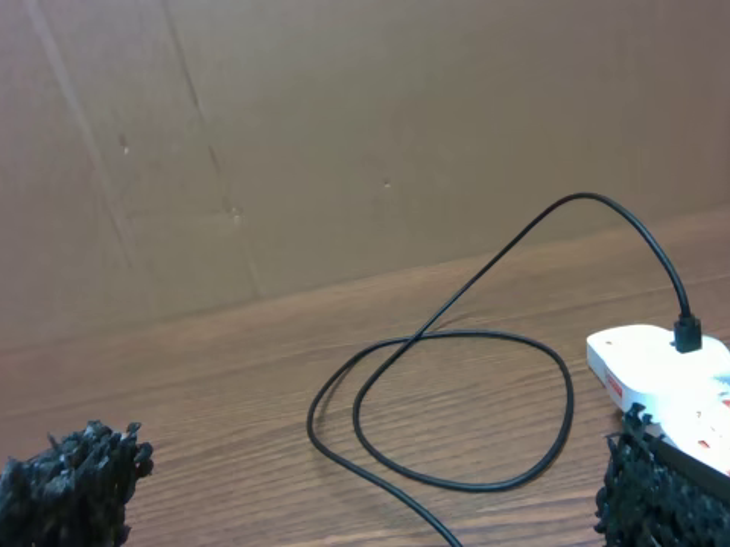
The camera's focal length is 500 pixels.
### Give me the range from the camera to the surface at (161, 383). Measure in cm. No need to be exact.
52 centimeters

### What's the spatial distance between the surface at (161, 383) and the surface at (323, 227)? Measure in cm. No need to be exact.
26 centimeters

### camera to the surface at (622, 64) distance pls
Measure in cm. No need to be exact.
55 centimeters

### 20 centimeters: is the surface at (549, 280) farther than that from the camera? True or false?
true

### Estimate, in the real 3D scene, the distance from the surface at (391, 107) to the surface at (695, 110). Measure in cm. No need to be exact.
36 centimeters

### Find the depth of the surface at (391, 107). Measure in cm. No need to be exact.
57 centimeters

